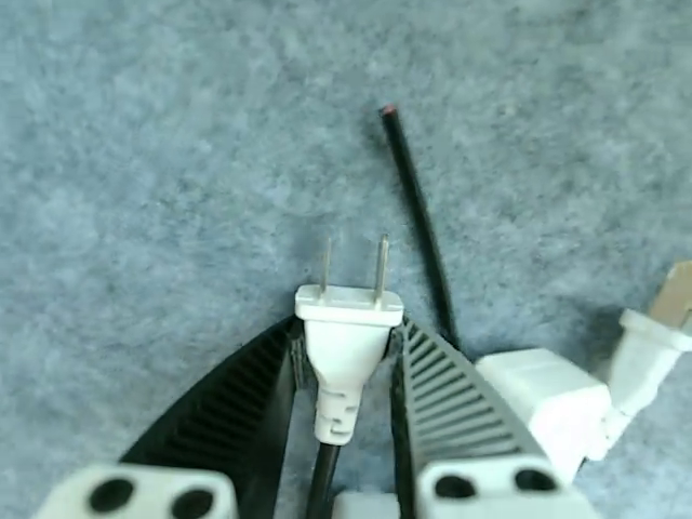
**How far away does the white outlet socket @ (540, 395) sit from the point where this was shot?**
105 mm

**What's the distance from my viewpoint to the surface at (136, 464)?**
80 mm

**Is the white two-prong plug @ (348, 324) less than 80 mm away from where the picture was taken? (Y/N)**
N

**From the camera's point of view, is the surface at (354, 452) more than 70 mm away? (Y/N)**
Y

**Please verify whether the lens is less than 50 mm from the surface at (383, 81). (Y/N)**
N

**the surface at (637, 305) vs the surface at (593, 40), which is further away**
The surface at (637, 305)

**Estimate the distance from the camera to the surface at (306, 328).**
109 mm

